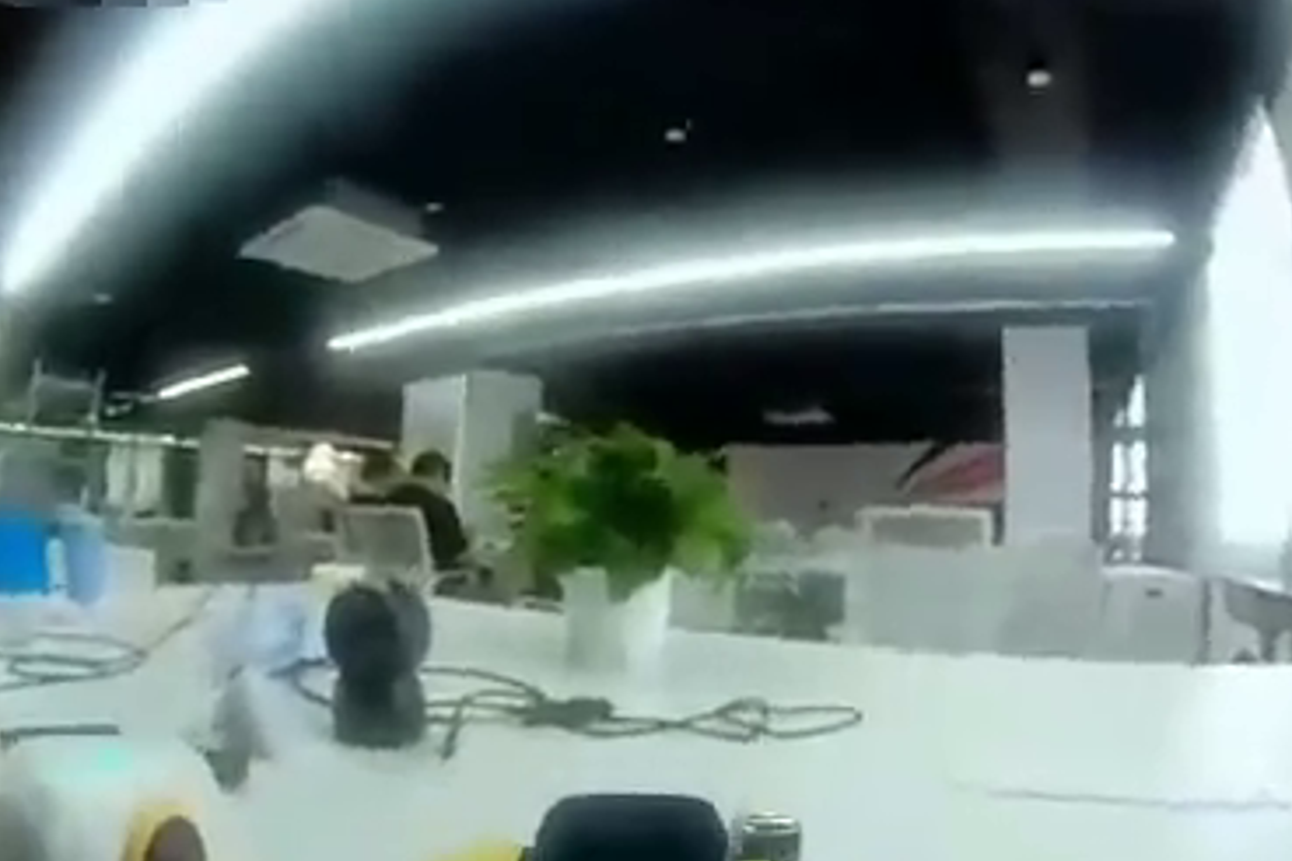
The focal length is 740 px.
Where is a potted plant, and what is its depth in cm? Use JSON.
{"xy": [610, 509], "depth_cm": 89.8}
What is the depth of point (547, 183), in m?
3.39
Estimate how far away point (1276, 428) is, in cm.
234.5
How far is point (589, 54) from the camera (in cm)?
241.2
